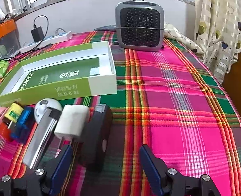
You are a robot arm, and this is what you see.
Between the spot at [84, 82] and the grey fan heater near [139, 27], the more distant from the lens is the grey fan heater near [139, 27].
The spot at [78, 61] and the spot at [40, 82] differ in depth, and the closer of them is the spot at [40, 82].
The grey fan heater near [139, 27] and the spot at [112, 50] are 9.4 cm apart.
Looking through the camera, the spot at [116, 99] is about 17.7 cm away.
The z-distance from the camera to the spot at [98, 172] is 10.4 cm.
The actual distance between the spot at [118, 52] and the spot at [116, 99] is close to 16.5 cm.
